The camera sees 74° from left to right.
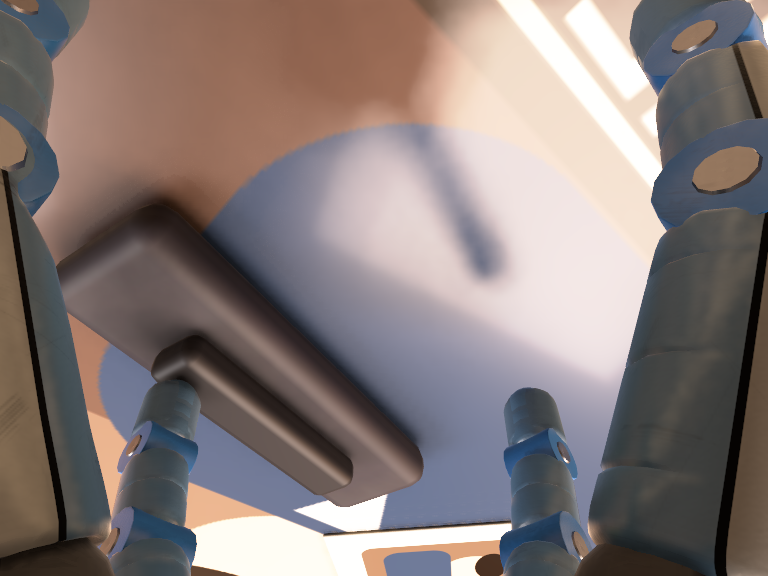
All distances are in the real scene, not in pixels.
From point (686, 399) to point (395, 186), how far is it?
132 millimetres

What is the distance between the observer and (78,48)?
0.463 ft

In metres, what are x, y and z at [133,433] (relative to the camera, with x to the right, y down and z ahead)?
(-0.076, 0.044, 0.155)

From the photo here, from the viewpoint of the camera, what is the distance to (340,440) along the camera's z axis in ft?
0.732

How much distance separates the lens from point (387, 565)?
1.144 feet

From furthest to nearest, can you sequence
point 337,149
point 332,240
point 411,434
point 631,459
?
point 411,434
point 332,240
point 337,149
point 631,459

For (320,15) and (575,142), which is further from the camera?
(575,142)

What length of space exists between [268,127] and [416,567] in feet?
1.035

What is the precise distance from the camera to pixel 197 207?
0.174m

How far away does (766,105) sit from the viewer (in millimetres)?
65

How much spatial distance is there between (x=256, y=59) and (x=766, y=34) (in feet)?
0.467

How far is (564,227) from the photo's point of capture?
0.596 ft

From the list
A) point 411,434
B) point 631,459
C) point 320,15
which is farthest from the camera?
point 411,434

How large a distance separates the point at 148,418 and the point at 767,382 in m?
0.155

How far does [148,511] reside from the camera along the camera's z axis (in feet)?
0.413

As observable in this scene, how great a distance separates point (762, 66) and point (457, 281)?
131 millimetres

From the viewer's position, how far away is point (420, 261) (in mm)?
190

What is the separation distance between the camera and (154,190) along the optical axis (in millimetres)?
169

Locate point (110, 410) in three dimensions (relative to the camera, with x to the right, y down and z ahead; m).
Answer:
(-0.129, 0.058, 0.242)

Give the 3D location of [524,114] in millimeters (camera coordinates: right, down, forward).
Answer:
(43, -53, 155)

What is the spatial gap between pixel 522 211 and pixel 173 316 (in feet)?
0.411

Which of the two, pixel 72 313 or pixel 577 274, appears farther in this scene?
pixel 577 274

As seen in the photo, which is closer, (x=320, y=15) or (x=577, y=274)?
(x=320, y=15)
